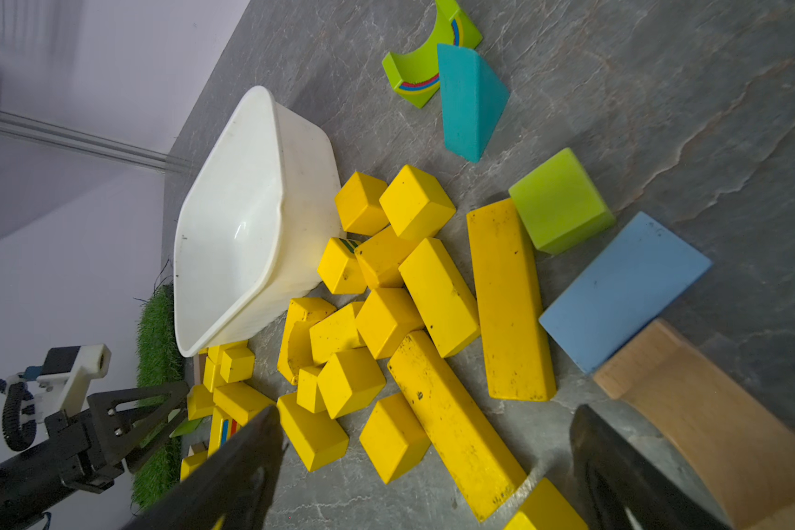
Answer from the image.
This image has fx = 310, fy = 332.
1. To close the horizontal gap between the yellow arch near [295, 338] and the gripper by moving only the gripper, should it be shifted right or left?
Left
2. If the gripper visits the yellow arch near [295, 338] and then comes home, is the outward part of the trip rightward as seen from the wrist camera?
No
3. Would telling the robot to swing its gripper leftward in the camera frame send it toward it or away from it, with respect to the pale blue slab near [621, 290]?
Away from it
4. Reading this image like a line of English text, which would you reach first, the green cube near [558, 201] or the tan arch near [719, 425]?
The green cube
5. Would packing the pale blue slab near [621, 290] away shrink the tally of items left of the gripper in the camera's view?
No
